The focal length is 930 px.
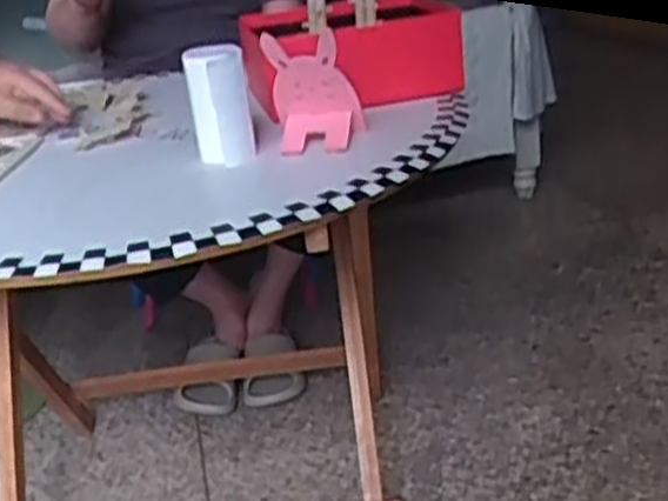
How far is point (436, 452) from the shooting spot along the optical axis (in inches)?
56.90

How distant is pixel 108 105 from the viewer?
1346mm

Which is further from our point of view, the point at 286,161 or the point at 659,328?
the point at 659,328

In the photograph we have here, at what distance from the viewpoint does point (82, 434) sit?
1.594 meters

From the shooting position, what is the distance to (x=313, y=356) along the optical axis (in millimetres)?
1580

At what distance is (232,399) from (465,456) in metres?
0.437

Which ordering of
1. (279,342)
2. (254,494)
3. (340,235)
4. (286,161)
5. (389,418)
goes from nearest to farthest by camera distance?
1. (286,161)
2. (340,235)
3. (254,494)
4. (389,418)
5. (279,342)

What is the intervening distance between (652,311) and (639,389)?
0.357 m

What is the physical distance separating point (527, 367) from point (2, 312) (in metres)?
0.918

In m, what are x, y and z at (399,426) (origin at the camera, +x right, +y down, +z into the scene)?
(0.108, 0.291, 1.537)

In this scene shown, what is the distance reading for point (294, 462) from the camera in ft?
4.805

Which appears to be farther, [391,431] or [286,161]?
[391,431]

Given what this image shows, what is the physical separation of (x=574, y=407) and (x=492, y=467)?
23.4 cm

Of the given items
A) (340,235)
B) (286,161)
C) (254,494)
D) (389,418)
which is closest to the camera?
(286,161)

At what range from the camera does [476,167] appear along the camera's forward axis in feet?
8.777

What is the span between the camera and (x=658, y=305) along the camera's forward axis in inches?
76.35

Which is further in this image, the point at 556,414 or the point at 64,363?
the point at 64,363

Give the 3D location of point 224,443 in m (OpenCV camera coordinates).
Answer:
(-0.181, 0.318, 1.533)

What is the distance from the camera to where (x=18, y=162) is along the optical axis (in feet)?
3.632

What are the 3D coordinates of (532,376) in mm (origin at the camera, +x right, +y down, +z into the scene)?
(355, 227, 1661)

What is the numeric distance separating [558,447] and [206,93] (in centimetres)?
79.4

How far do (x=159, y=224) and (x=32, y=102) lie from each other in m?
0.298

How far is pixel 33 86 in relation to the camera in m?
1.170
